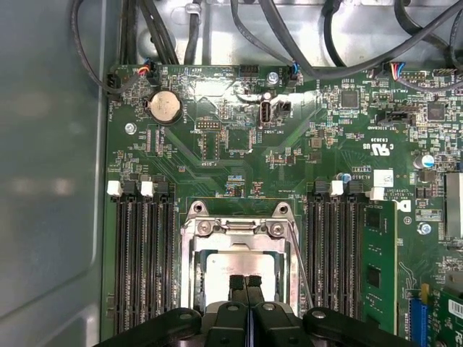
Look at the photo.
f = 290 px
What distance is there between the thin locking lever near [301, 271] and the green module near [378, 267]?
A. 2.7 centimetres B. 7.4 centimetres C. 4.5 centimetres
C.
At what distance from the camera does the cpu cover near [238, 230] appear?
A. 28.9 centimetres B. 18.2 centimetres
B.
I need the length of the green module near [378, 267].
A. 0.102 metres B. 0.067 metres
B.
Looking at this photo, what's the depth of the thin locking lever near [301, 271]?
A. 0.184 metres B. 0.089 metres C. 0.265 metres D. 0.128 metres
A.
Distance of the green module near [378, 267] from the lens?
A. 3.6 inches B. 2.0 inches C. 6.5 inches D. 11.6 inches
C.
